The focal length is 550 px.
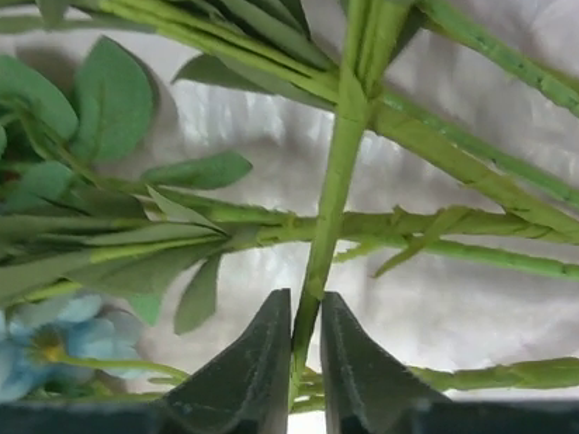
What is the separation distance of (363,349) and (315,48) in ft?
0.23

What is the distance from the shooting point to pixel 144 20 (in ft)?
0.41

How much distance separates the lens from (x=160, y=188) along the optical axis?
0.534 feet

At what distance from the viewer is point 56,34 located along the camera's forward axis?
190 millimetres

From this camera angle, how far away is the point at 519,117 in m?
0.15

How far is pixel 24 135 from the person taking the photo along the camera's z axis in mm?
187

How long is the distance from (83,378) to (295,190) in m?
0.11

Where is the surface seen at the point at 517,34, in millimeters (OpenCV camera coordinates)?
(61, -49, 144)

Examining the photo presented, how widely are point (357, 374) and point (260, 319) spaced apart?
37 mm

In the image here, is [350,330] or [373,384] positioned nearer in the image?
[373,384]

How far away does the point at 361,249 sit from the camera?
0.16 m

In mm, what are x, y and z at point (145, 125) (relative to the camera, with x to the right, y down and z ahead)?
(-46, -29, 178)

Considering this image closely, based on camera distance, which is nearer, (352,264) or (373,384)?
(373,384)

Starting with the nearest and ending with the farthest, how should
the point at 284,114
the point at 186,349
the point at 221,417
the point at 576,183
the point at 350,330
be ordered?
the point at 221,417 → the point at 350,330 → the point at 576,183 → the point at 284,114 → the point at 186,349

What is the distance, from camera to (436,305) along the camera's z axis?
0.17 meters

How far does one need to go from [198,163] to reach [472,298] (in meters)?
0.09

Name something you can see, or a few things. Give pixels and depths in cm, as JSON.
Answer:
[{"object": "flowers", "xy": [37, 143], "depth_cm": 18.3}]

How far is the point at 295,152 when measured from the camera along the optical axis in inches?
6.87
